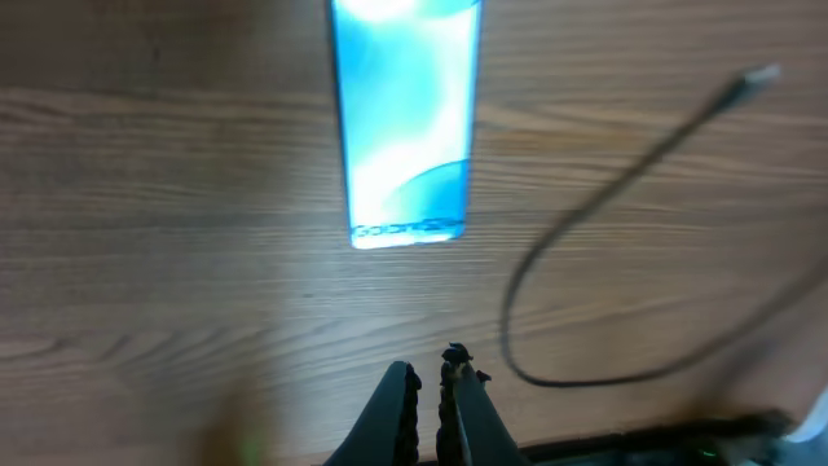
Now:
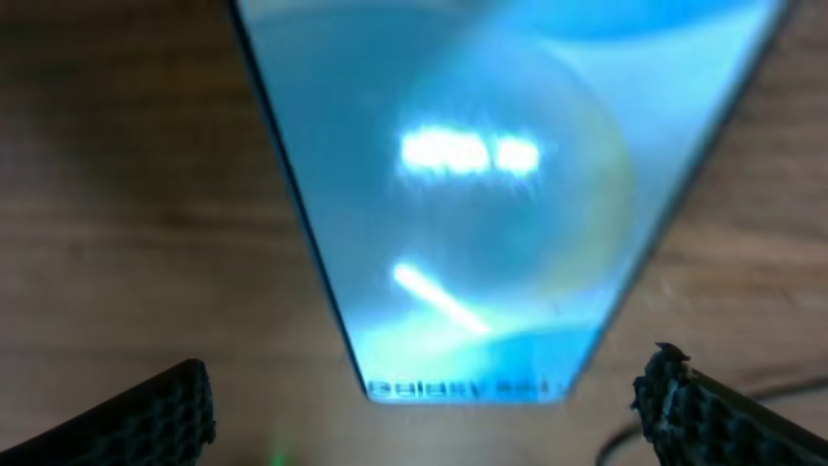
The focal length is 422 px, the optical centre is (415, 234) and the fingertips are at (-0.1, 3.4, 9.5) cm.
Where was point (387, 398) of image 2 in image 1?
[363, 240]
